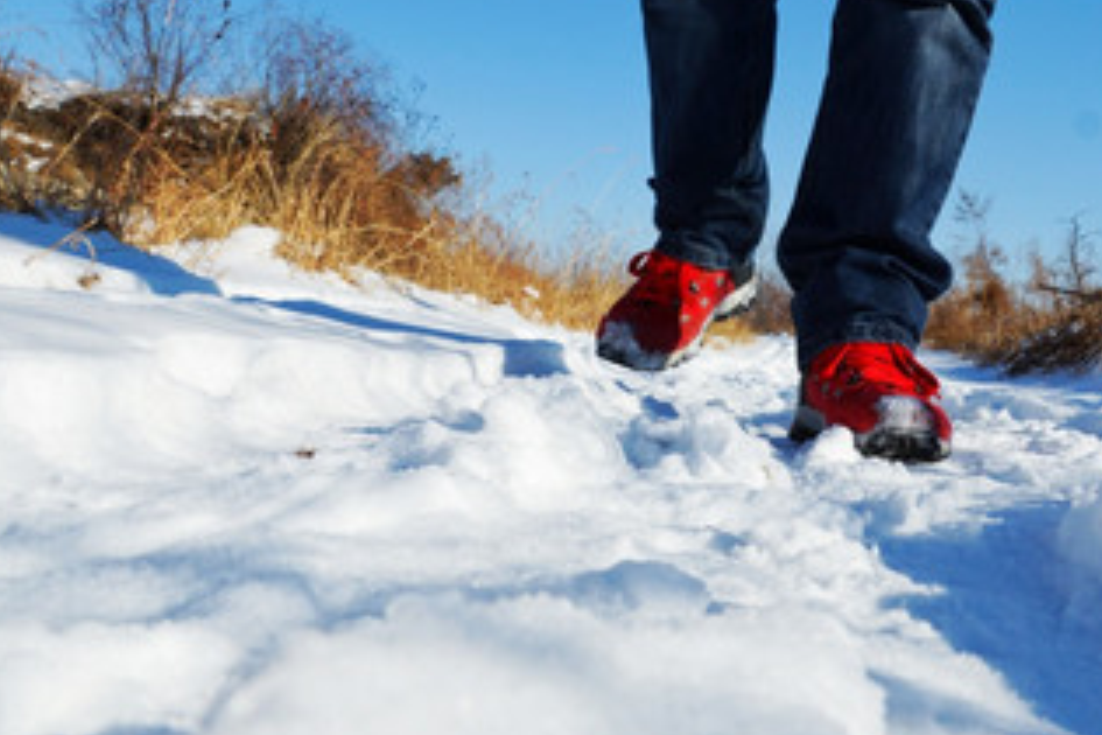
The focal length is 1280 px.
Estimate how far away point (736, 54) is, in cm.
154.8
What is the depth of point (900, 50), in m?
1.362
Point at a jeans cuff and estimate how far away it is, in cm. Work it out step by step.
Pixel: (858, 334)
Edge pixels: (795, 348), (918, 334)
Apparent span = sqrt((918 - 795)^2 + (348 - 334)^2) = 124 px
Actual span ≈ 12.8 cm
Distance from the camera = focal length * actual span / apparent span = 1280 * 12.8 / 124 = 132.1 cm
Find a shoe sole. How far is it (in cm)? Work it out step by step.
Pixel: (673, 358)
Edge pixels: (610, 362), (753, 299)
Apparent span = sqrt((753 - 610)^2 + (362 - 299)^2) = 156 px
Actual span ≈ 19.9 cm
Distance from the camera = focal length * actual span / apparent span = 1280 * 19.9 / 156 = 163.3 cm
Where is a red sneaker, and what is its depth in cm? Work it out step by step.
Pixel: (669, 309)
Edge pixels: (599, 348), (750, 271)
Apparent span = sqrt((750 - 599)^2 + (348 - 271)^2) = 169 px
Actual span ≈ 21.7 cm
Distance from the camera = focal length * actual span / apparent span = 1280 * 21.7 / 169 = 164.4 cm
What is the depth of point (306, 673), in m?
0.569
